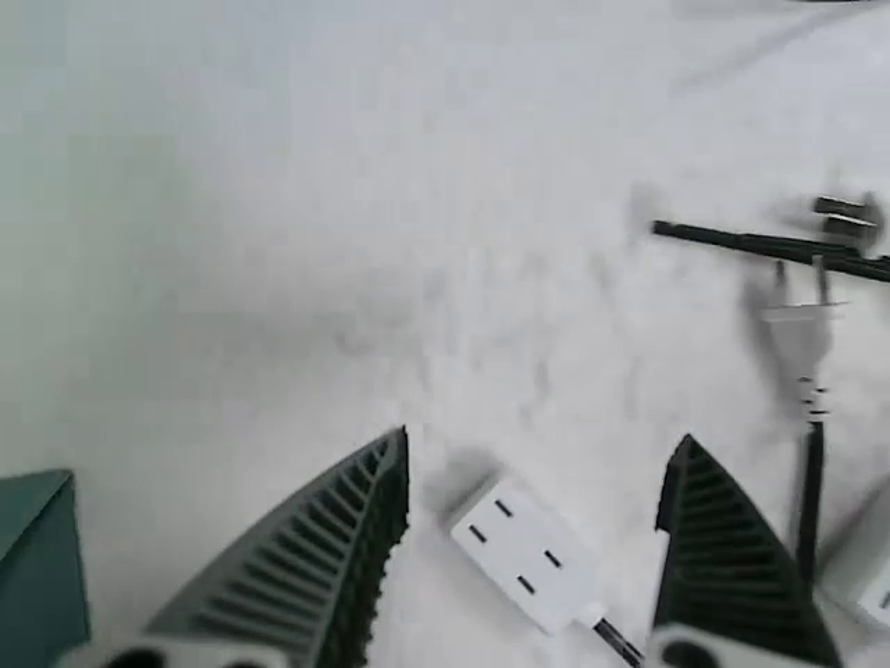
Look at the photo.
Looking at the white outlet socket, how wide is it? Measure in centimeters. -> 3.1 centimeters
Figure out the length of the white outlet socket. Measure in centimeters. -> 5.8 centimeters
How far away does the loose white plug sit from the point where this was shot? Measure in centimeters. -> 21.6 centimeters
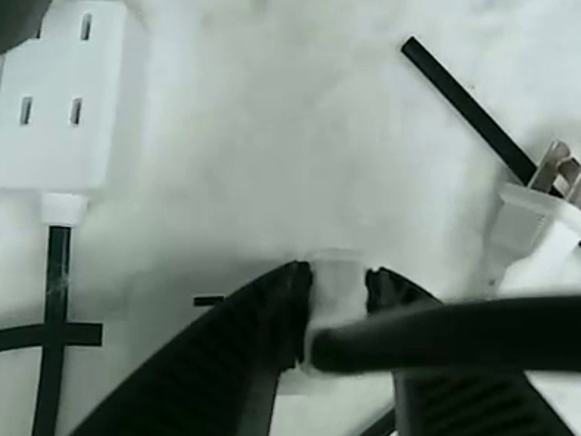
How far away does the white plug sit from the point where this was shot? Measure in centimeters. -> 13.0 centimeters
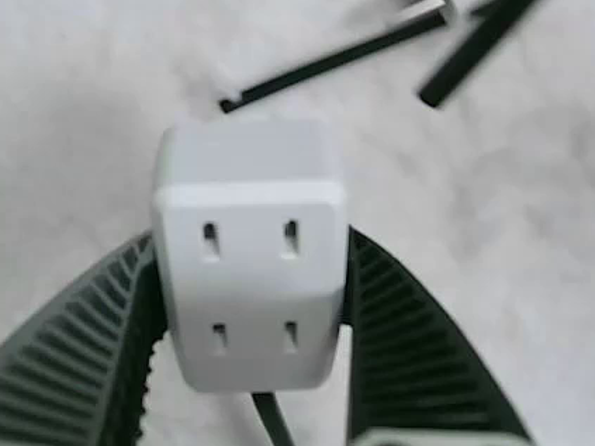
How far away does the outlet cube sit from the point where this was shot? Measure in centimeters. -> 10.0 centimeters
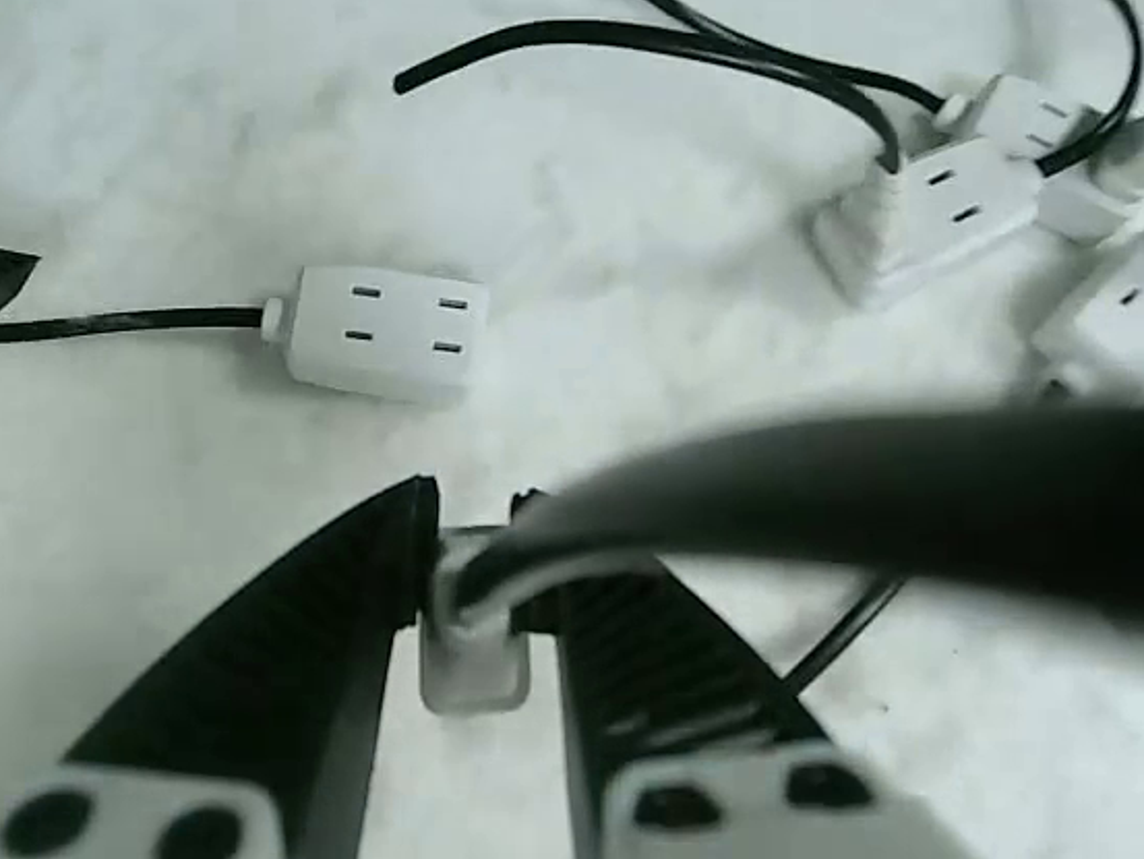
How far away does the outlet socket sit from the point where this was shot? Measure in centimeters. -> 23.6 centimeters
